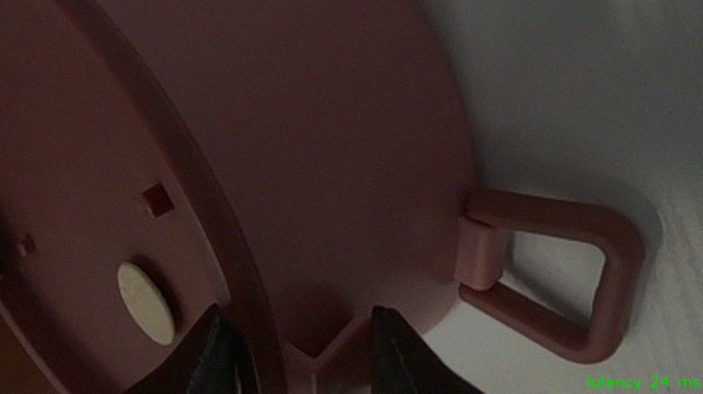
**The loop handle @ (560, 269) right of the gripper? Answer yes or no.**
yes

